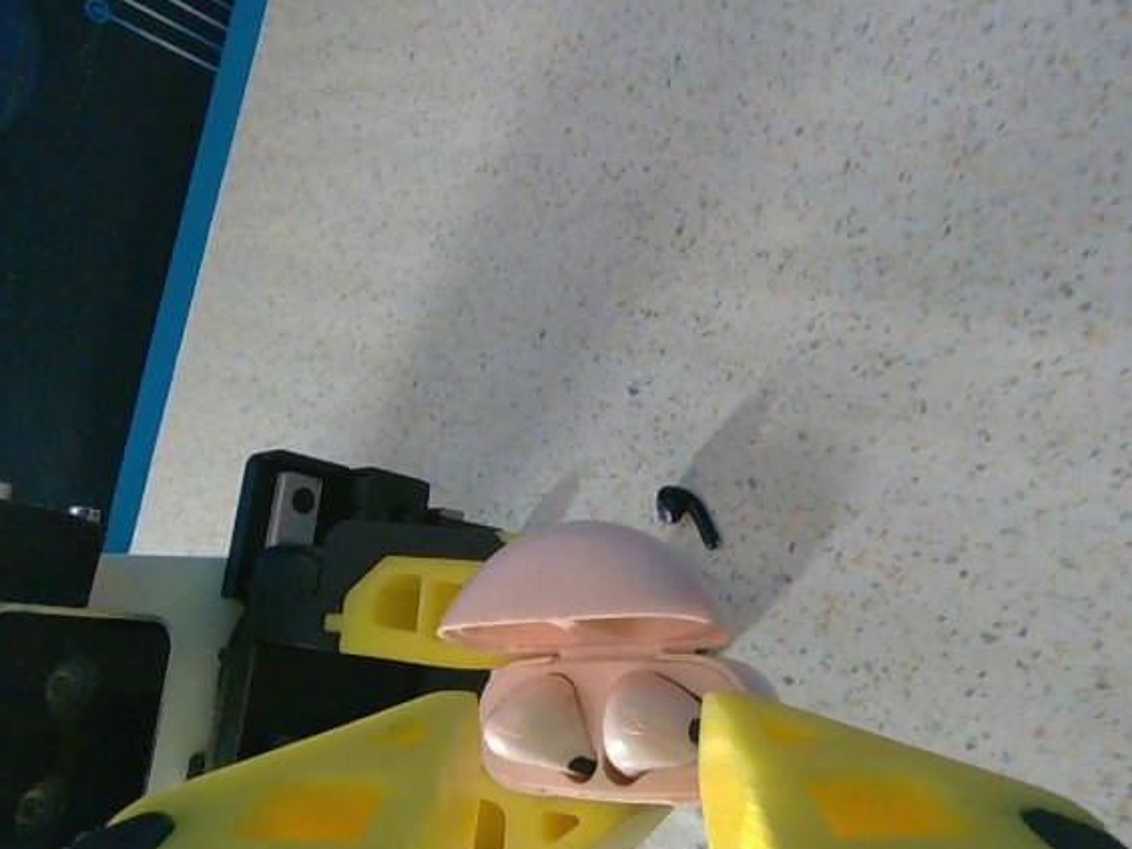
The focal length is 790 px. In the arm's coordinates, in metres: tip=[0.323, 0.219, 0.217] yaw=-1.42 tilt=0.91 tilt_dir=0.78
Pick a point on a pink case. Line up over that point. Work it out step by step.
Pink case: at (595, 601)
Spot straight below the gripper: (670, 714)
Error right in the picture ≈ -0.006 m
Error up in the picture ≈ 0.015 m
Picture right, in the arm's axes = (cos(yaw), sin(yaw)) = (cos(-1.42), sin(-1.42)) = (0.150, -0.989)
Picture up, in the arm's axes = (-sin(yaw), cos(yaw)) = (0.989, 0.150)
Move = error right × picture right + error up × picture up = -0.006 × (0.150, -0.989) + 0.015 × (0.989, 0.150) = (0.014, 0.008) m
Goal = tip + move = (0.323, 0.219) + (0.014, 0.008) = (0.337, 0.227) m
Length of the move = √(0.014² + 0.008²) = 0.016 m
Lined up to begin with (within 0.02 m)? 0.016 < 0.02, so yes
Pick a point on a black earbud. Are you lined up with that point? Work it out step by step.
Black earbud: at (675, 500)
Spot straight below the gripper: (670, 714)
Error right in the picture ≈ -0.103 m
Error up in the picture ≈ 0.060 m
Picture right, in the arm's axes = (cos(yaw), sin(yaw)) = (cos(-1.42), sin(-1.42)) = (0.150, -0.989)
Picture up, in the arm's axes = (-sin(yaw), cos(yaw)) = (0.989, 0.150)
Move = error right × picture right + error up × picture up = -0.103 × (0.150, -0.989) + 0.060 × (0.989, 0.150) = (0.044, 0.111) m
Goal = tip + move = (0.323, 0.219) + (0.044, 0.111) = (0.367, 0.330) m
Length of the move = √(0.044² + 0.111²) = 0.119 m
Lined up (within 0.02 m)? 0.119 ≥ 0.02, so no
